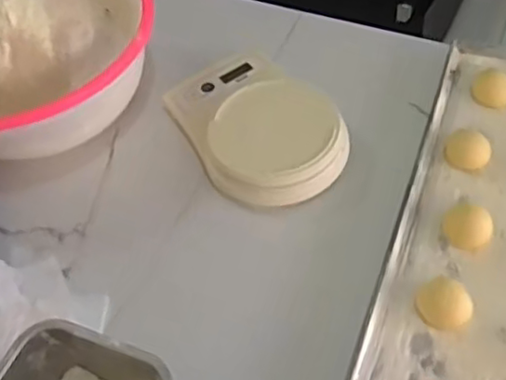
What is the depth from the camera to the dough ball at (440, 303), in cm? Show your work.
Edge pixels: (414, 303), (473, 303)
Physical span parallel to the image plane ≈ 4.8 cm
Apparent span = 473 − 414 = 59 px
Focal length ≈ 650 px
Distance from the camera = focal length × physical span ÷ apparent span = 650 × 4.8 ÷ 59 = 52.9 cm
